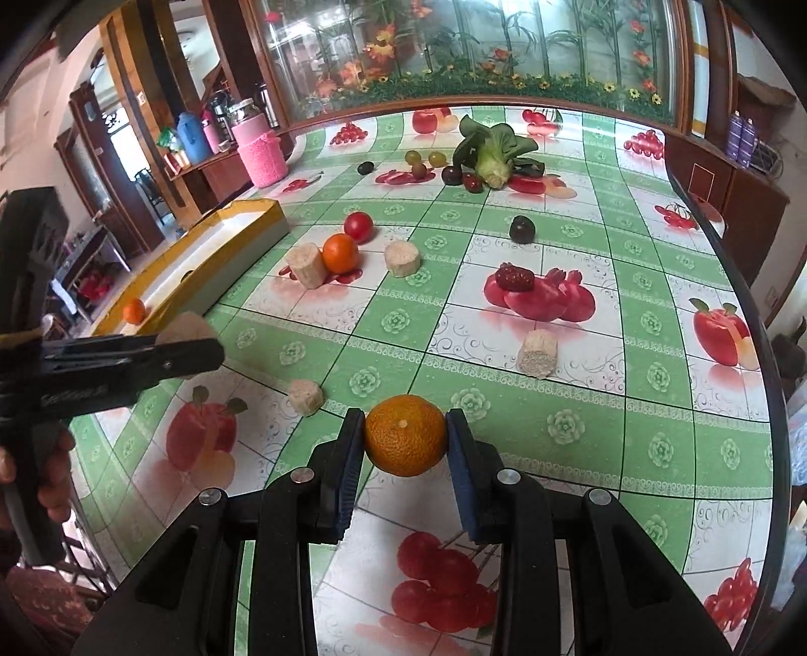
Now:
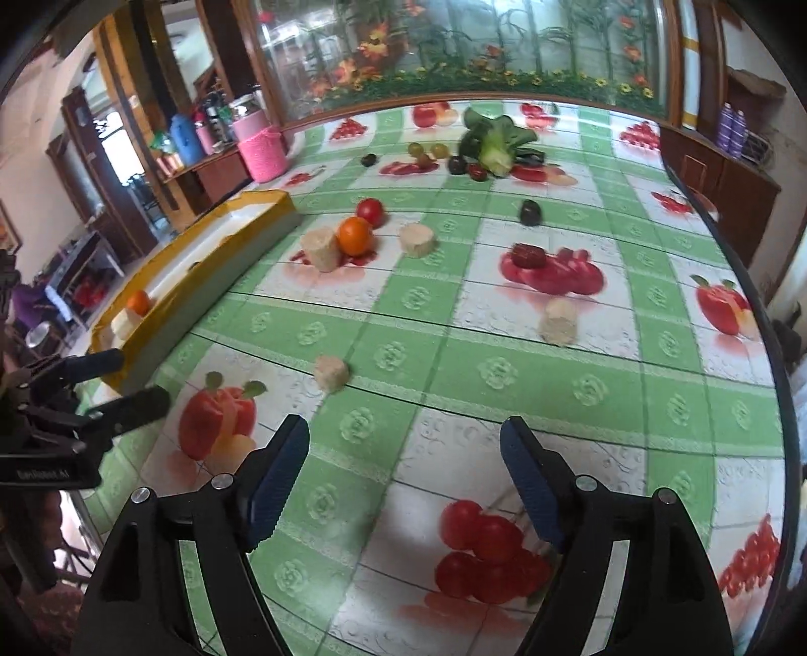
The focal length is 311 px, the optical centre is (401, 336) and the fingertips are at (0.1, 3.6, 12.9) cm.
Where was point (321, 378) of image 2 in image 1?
[295, 401]
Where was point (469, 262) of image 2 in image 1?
[454, 283]
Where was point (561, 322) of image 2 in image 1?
[539, 354]
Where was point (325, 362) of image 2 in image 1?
[300, 385]
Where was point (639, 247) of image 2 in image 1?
[636, 267]
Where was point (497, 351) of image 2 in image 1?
[472, 382]
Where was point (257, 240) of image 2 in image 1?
[247, 251]
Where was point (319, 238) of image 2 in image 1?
[303, 256]
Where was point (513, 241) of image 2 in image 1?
[501, 261]
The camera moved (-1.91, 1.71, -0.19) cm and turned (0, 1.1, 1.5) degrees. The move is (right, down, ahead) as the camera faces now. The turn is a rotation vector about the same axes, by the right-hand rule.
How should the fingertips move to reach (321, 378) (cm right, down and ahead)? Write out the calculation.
Match in image 1: (295, 401)
Lens distortion: too large to triangulate
Depth ≈ 18.0 cm
Right of the camera = (x - centre x) × depth / focal length = (321 - 401) × 18.0 / 311 = -4.6 cm
Down from the camera = (y - centre y) × depth / focal length = (378 - 336) × 18.0 / 311 = 2.4 cm
From the fingertips = (right, down, depth) - fingertips = (-4.6, 2.4, 18.0) - (0.1, 3.6, 12.9) = (-4.7, -1.2, 5.1) cm
Between the fingers? no
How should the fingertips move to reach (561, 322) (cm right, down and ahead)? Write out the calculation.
Match in image 1: (539, 354)
Lens distortion: too large to triangulate
Depth ≈ 16.5 cm
Right of the camera ≈ 9.4 cm
Down from the camera ≈ -0.8 cm
From the fingertips = (right, down, depth) - fingertips = (9.4, -0.8, 16.5) - (0.1, 3.6, 12.9) = (9.3, -4.4, 3.6) cm
Between the fingers? no
